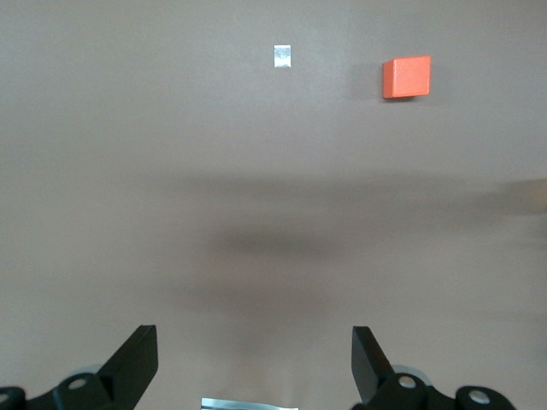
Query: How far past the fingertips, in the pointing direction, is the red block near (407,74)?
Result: Around 29.8 centimeters forward.
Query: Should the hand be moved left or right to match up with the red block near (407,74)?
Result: Looks like right.
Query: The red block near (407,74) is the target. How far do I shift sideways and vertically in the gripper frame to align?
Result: Shift 18.6 centimeters right and 21.7 centimeters up.
